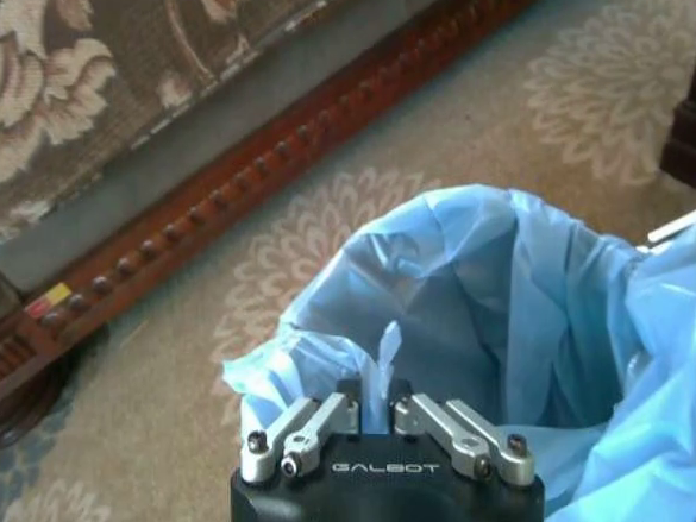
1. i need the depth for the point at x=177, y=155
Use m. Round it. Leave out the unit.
0.58
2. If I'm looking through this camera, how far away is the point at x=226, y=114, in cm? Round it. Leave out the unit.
58
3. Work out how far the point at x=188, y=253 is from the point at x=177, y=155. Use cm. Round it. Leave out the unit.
12
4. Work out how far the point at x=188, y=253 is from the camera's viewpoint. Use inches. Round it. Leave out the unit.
25
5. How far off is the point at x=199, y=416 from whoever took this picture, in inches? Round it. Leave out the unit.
22
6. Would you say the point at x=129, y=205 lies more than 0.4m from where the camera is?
yep
